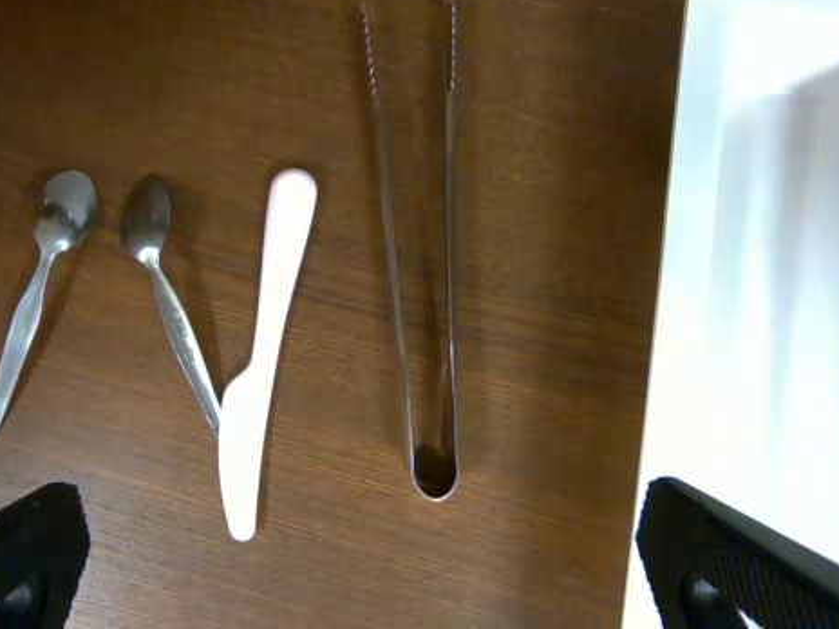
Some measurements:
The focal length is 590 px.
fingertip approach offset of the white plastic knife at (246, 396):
159 mm.
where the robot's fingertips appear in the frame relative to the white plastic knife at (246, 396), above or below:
Below.
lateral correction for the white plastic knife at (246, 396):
Left.
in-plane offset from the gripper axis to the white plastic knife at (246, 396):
Left 56 mm and down 88 mm.
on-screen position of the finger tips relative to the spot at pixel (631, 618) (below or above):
Above.
